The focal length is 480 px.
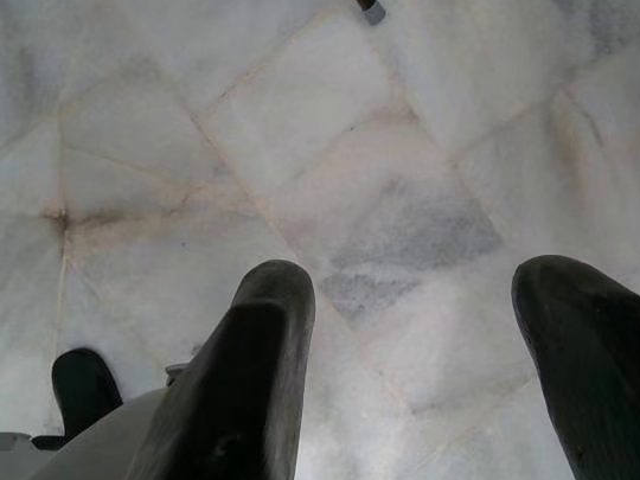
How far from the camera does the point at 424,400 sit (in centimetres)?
66.5

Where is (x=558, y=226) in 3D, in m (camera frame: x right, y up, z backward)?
(0.363, 0.020, -0.704)

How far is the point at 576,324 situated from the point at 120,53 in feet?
2.37

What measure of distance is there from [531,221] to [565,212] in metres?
0.06

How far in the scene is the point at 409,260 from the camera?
67.5 cm

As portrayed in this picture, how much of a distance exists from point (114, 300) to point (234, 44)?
38.9 centimetres

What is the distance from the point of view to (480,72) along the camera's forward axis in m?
0.70

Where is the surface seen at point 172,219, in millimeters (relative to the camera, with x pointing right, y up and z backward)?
(-200, 27, -663)

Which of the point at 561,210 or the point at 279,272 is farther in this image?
the point at 561,210

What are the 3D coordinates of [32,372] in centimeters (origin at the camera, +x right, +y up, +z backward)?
(-38.0, -17.6, -64.4)

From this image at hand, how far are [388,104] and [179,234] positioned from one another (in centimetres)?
34.7

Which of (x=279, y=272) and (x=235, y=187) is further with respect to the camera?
(x=235, y=187)

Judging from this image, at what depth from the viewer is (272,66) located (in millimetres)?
680

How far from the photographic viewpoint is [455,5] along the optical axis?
0.70 metres

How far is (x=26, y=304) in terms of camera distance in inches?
25.57

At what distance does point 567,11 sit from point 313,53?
15.65 inches

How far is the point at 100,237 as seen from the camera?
0.66 meters

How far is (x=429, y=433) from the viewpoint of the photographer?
66.2 centimetres

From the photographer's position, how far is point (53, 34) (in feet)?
2.17

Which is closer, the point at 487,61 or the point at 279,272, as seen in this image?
the point at 279,272

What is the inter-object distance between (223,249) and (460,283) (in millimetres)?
338
